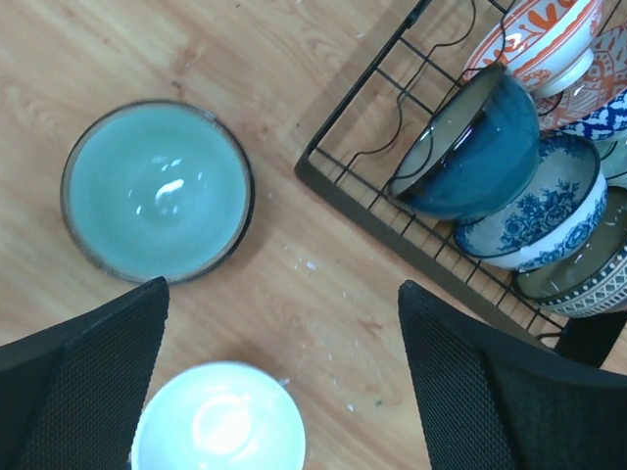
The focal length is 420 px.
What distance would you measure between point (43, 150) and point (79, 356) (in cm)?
31.2

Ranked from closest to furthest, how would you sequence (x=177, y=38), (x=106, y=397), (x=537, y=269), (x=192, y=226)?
1. (x=106, y=397)
2. (x=192, y=226)
3. (x=537, y=269)
4. (x=177, y=38)

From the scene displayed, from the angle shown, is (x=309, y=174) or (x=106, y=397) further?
(x=309, y=174)

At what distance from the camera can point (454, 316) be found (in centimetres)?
10.8

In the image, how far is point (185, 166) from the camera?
1.021 ft

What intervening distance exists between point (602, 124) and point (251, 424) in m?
0.355

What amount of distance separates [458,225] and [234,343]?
21.0 centimetres

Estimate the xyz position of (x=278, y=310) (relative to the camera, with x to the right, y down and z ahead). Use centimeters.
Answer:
(-3.0, 6.4, 35.8)

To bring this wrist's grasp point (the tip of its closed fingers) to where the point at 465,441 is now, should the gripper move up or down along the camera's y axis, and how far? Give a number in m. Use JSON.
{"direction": "down", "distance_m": 0.025}

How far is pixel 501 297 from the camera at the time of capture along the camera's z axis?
396 mm

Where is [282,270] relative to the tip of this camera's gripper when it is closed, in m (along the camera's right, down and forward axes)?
(-0.016, 0.012, 0.212)

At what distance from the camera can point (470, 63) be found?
397 millimetres

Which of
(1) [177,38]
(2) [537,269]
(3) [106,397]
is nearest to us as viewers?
(3) [106,397]

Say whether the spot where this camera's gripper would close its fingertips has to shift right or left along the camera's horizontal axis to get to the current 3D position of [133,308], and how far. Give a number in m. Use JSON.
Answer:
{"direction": "left", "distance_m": 0.040}

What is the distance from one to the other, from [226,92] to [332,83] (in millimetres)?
96

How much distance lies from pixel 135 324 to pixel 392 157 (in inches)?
12.26

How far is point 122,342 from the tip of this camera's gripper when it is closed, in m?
0.056

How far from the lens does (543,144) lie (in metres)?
0.337

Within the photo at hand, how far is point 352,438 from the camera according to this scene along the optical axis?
14.18 inches

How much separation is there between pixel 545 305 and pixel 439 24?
10.86 inches

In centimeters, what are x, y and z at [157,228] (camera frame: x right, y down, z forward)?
(-11.7, -0.5, 31.1)

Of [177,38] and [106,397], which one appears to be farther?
[177,38]

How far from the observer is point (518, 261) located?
305 mm

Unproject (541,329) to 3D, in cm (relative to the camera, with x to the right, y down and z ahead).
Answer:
(21.3, 8.9, 40.1)

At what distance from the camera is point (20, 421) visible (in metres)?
0.070

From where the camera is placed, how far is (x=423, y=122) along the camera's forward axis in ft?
1.300
